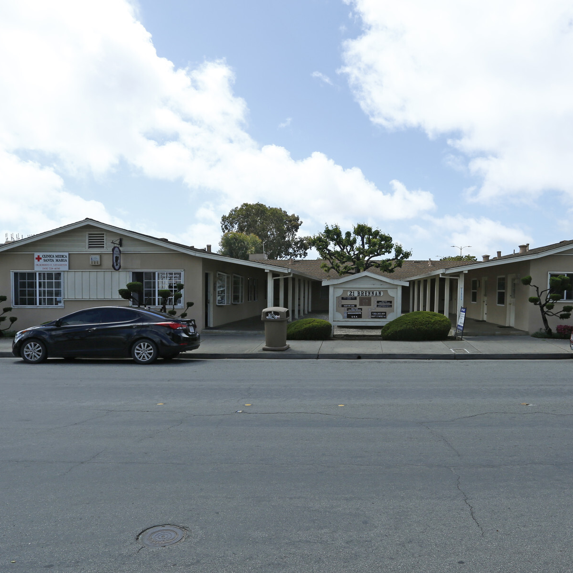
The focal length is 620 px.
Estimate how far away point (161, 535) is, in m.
4.066
